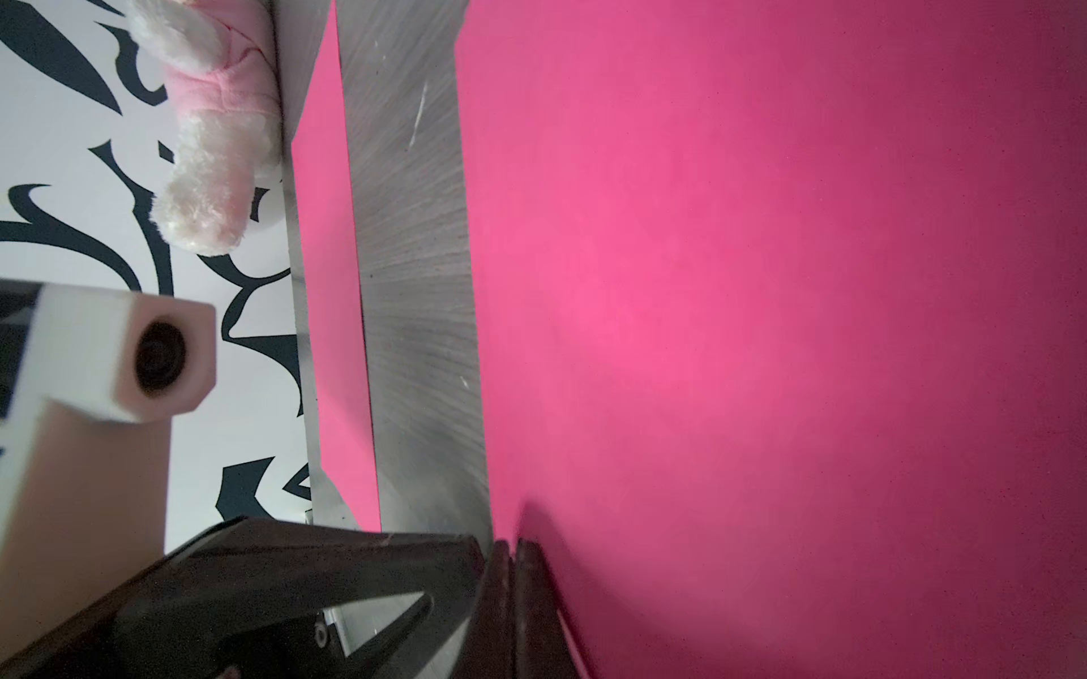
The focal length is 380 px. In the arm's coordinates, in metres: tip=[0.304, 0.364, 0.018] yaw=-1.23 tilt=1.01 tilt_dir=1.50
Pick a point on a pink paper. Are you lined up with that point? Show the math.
Pink paper: at (779, 194)
Where the gripper would land if lowered straight down: (533, 556)
Offset right in the picture ~ 0.049 m
Offset up in the picture ~ 0.074 m
Picture right, in the arm's axes = (cos(yaw), sin(yaw)) = (cos(-1.23), sin(-1.23)) = (0.334, -0.942)
Picture up, in the arm's axes = (-sin(yaw), cos(yaw)) = (0.942, 0.334)
Move = offset right * picture right + offset up * picture up = 0.049 * (0.334, -0.942) + 0.074 * (0.942, 0.334) = (0.086, -0.021) m
Goal = tip + move = (0.304, 0.364) + (0.086, -0.021) = (0.390, 0.343) m
Distance to move = sqrt(0.086**2 + (-0.021)**2) = 0.089 m
Lined up (within 0.02 m)? 0.089 >= 0.02, so no
